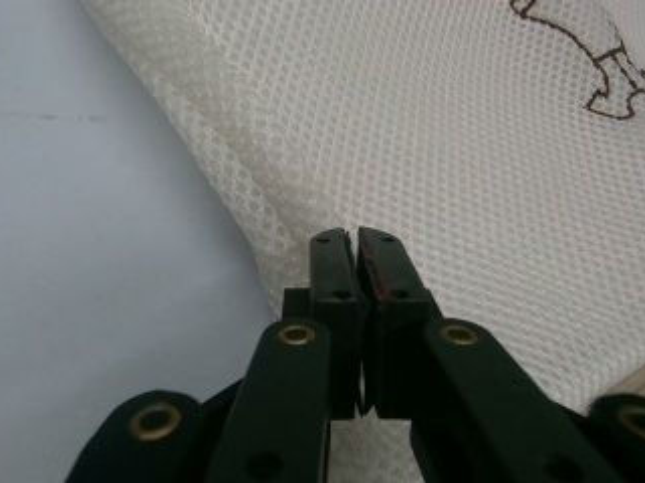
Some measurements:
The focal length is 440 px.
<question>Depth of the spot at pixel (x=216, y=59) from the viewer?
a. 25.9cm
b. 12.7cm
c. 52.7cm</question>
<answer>b</answer>
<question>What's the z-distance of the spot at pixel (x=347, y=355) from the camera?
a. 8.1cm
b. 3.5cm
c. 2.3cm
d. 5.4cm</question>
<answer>a</answer>
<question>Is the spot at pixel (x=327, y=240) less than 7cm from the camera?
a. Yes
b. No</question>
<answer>b</answer>
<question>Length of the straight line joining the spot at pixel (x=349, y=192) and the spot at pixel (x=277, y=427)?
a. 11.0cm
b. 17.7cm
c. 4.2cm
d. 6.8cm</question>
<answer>a</answer>
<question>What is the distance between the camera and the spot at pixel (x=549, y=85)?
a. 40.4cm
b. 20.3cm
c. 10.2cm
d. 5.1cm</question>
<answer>b</answer>
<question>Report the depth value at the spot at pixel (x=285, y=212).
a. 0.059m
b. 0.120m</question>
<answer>b</answer>
